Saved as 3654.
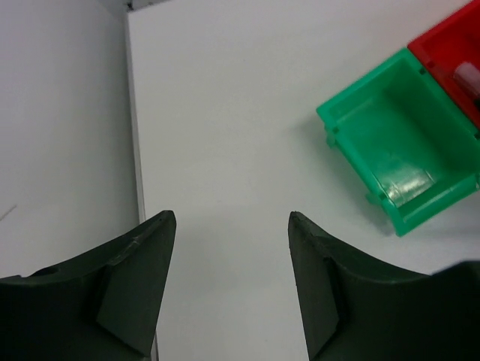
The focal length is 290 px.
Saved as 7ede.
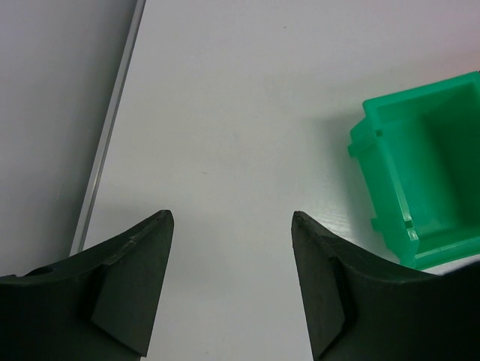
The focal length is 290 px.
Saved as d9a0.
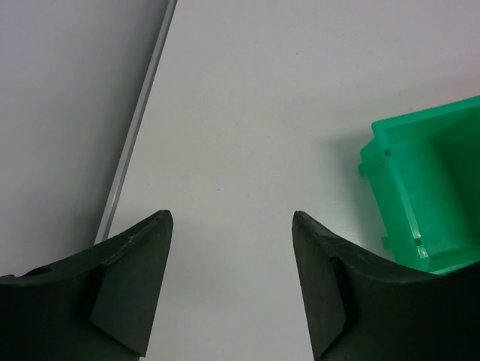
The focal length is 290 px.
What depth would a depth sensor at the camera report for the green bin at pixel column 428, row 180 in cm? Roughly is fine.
Approximately 35 centimetres.
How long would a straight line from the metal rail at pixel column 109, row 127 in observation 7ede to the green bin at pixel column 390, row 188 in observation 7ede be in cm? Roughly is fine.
34 centimetres
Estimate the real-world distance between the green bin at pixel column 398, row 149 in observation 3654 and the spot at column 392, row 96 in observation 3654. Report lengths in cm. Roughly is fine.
7 centimetres or so.
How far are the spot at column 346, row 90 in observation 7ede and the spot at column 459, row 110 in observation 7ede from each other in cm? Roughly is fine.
Around 12 centimetres, point to point.
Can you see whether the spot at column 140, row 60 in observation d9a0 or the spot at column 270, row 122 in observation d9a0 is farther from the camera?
The spot at column 140, row 60 in observation d9a0 sits farther back.
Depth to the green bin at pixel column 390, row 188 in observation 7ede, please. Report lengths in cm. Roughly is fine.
Roughly 28 centimetres from the viewpoint.
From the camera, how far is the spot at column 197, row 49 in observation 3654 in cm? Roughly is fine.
Close to 48 centimetres.
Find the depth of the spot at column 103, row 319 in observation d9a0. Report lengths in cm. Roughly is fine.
It's 8 centimetres away.
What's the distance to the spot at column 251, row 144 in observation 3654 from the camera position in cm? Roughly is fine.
The depth is 44 centimetres.
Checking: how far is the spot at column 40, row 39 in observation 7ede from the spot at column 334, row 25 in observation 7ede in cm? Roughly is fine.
Close to 37 centimetres.
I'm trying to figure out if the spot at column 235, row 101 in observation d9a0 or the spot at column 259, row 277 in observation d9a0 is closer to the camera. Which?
The spot at column 259, row 277 in observation d9a0 sits closer.
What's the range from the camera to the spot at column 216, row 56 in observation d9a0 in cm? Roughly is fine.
Its depth is about 42 centimetres.
